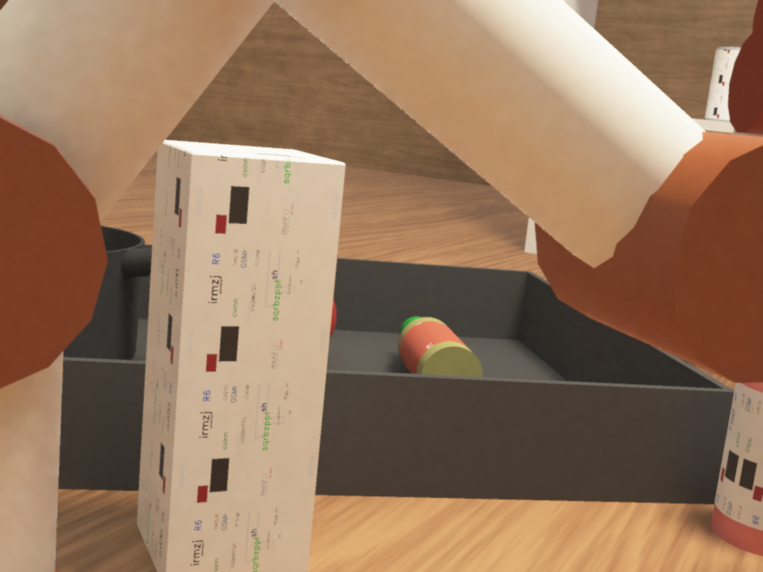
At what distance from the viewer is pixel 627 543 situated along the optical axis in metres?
0.538

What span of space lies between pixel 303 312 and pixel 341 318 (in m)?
0.513

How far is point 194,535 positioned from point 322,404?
83 millimetres

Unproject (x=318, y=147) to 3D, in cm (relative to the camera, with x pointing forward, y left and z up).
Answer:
(336.5, 22.3, 49.0)

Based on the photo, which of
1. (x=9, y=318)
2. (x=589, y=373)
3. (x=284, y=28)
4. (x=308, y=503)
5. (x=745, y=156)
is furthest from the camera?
(x=284, y=28)

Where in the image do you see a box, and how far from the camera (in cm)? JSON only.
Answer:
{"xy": [236, 355], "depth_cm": 42.7}

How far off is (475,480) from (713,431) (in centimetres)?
15.4

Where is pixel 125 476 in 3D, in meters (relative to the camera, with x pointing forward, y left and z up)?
(0.537, 0.145, -0.107)

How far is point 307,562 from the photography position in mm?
466

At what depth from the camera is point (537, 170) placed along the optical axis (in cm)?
31.7

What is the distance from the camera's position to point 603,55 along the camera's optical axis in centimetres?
31.5

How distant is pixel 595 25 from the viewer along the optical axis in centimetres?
287.4

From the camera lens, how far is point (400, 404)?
55.7 cm

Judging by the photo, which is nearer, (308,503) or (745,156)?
(745,156)

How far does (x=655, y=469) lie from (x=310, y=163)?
0.315 meters

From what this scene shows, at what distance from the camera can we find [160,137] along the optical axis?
0.308 m

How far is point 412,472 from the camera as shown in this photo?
22.30 inches
